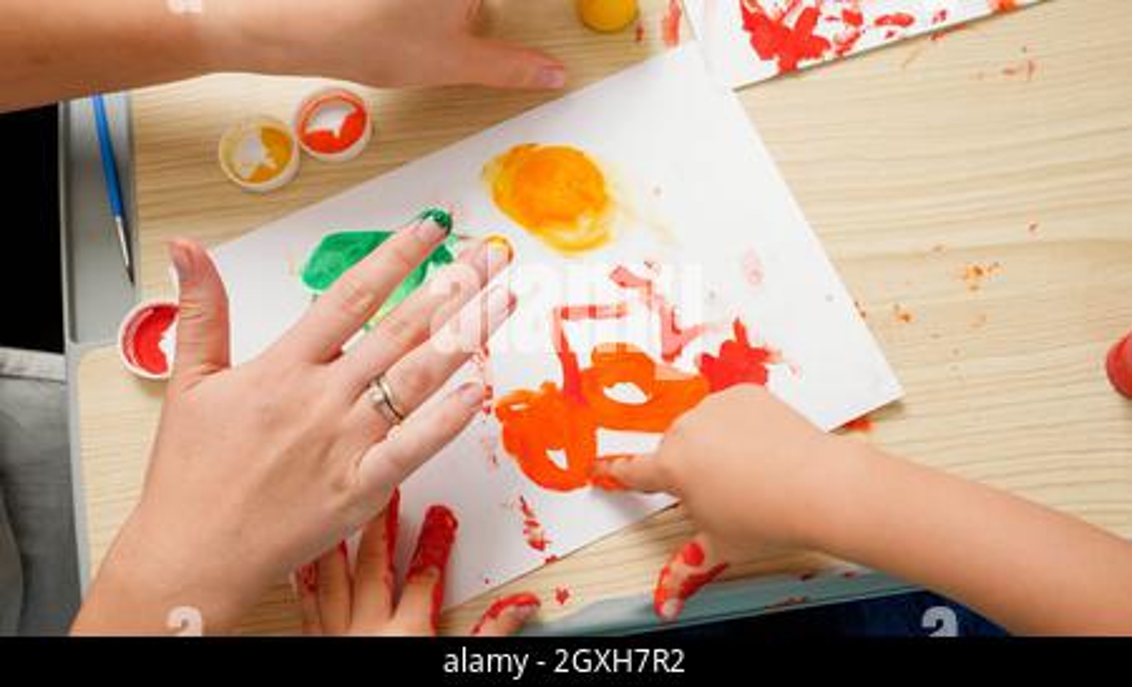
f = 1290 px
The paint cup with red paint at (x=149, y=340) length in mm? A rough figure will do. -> approximately 39 mm
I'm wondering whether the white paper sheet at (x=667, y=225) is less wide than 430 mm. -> yes
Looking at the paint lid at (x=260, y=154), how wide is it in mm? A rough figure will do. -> approximately 40 mm
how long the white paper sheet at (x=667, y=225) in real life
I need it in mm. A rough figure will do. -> approximately 299 mm
